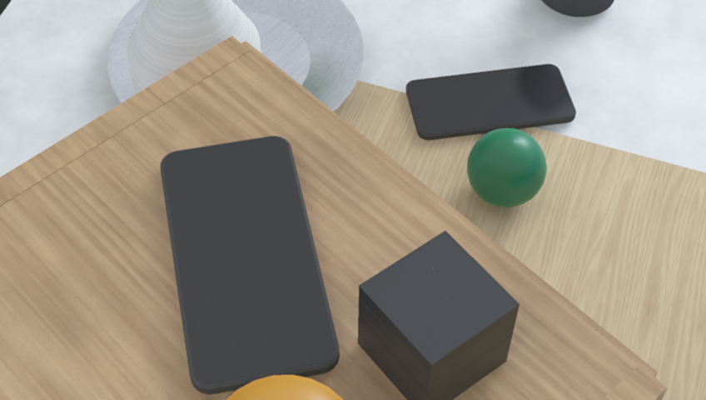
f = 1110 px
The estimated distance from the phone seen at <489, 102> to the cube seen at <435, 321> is 56.3cm.
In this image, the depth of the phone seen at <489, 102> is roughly 101.0cm.
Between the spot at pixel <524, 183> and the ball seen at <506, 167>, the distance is 2.0cm.
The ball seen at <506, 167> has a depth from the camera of 89.7cm.
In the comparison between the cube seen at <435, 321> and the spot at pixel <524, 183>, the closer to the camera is the cube seen at <435, 321>.
